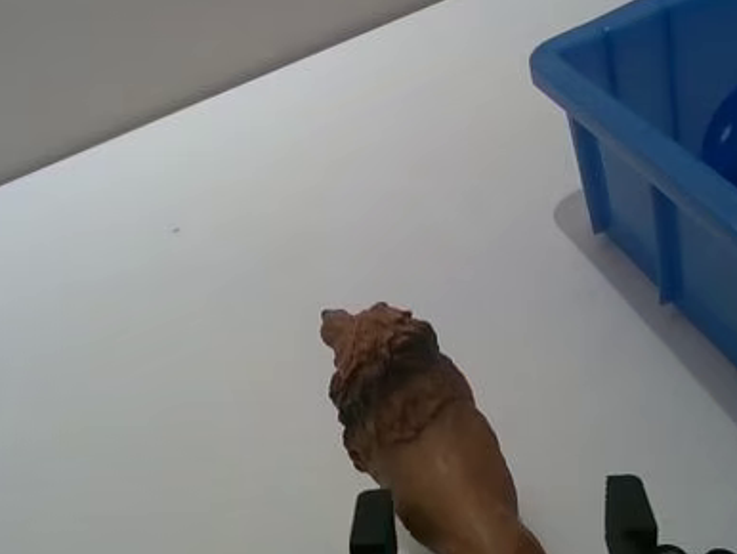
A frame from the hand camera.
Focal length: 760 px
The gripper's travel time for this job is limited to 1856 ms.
Next: point column 665, row 327 or point column 468, row 63, which is closer to the camera?
point column 665, row 327
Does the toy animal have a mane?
Yes, the toy animal has a shaggy mane.
Determine the distance from the white table near column 96, row 388 to point column 407, row 293. A rough figure will do.
12 centimetres
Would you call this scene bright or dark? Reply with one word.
Bright
Which of the white table near column 96, row 388 and the brown lion doll near column 440, row 472 is at the greater distance from the camera?
the white table
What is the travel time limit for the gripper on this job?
The gripper's travel time limit is 1856 ms.
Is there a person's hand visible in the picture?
No, there is no person's hand in view.
Tell me the distance from the viewpoint to point column 449, row 423. A rough figure will do.
16 centimetres
